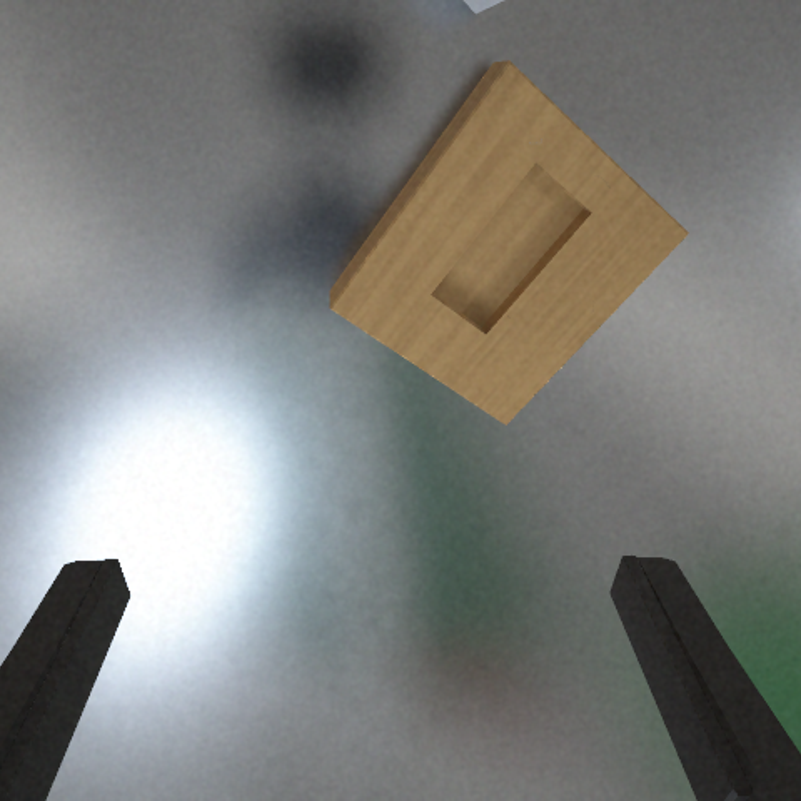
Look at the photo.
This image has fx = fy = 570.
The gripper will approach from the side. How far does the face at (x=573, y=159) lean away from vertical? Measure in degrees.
90

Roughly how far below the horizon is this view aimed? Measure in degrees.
60

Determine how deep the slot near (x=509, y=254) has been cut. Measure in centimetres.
0.5

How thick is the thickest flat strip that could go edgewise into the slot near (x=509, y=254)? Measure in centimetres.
1.8

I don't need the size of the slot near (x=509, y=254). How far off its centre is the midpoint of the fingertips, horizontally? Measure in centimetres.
5.3

